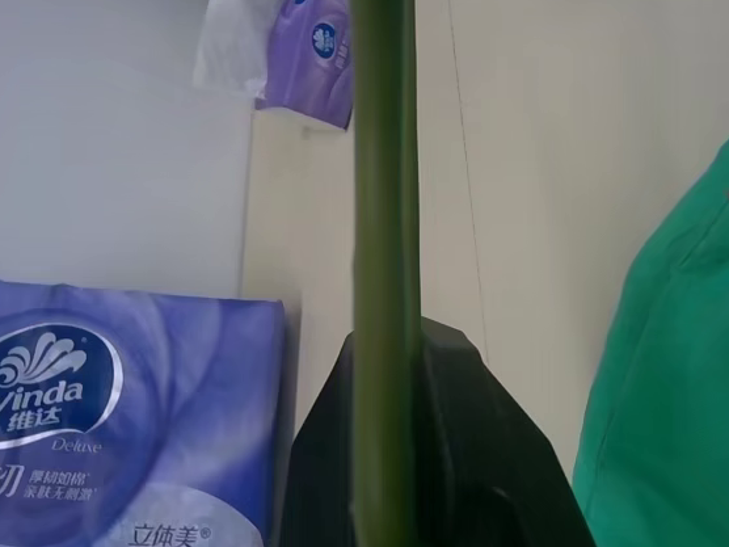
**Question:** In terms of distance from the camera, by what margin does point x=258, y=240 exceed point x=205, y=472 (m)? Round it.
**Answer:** 0.21 m.

